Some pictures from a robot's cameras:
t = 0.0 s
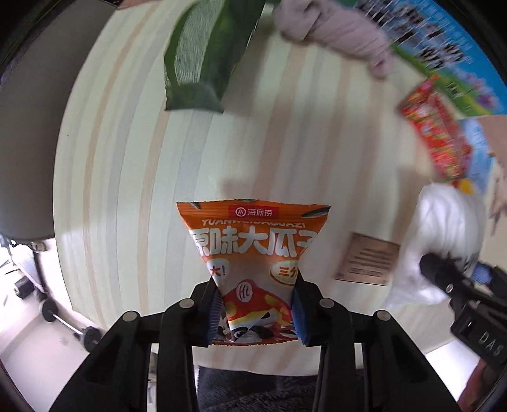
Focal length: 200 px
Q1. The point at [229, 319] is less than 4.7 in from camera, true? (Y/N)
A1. Y

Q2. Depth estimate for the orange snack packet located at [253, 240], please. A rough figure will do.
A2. It's about 4 in away.

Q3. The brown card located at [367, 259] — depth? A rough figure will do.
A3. The depth is 6 in.

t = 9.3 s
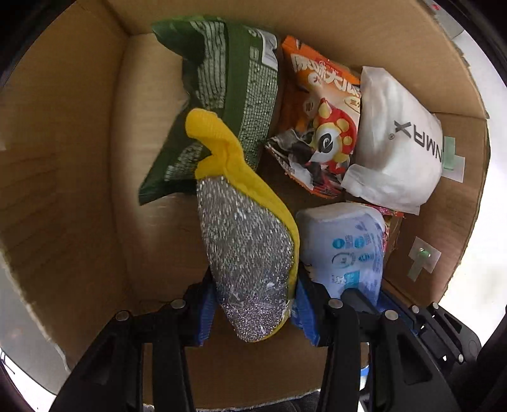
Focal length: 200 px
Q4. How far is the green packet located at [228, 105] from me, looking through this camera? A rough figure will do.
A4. It's roughly 3 in from the lens.

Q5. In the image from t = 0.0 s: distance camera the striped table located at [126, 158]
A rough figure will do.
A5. Somewhere near 6 in.

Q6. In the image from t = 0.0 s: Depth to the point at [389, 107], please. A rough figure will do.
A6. I'd estimate 5 in.

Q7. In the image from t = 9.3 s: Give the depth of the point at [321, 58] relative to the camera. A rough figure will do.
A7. 4 in or so.

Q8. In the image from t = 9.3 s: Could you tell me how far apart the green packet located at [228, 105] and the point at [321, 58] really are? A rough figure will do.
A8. 3 in

